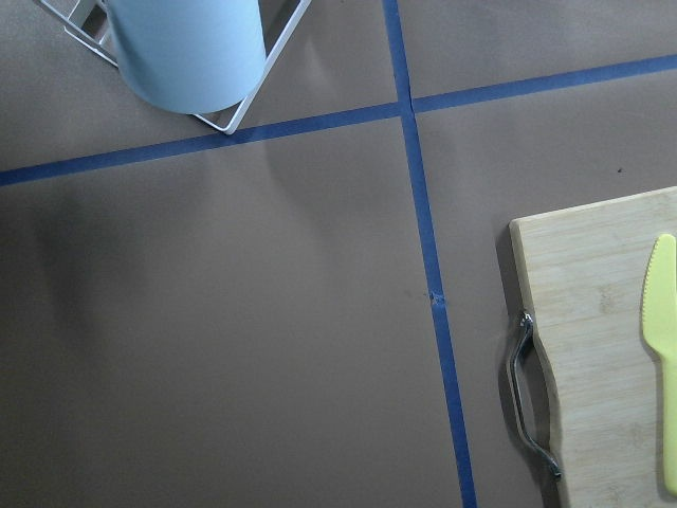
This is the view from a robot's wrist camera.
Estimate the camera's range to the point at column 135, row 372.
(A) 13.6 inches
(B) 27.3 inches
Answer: (A)
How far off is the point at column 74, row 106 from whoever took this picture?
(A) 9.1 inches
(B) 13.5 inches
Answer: (B)
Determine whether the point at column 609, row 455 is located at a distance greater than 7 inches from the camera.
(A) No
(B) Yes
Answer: (B)
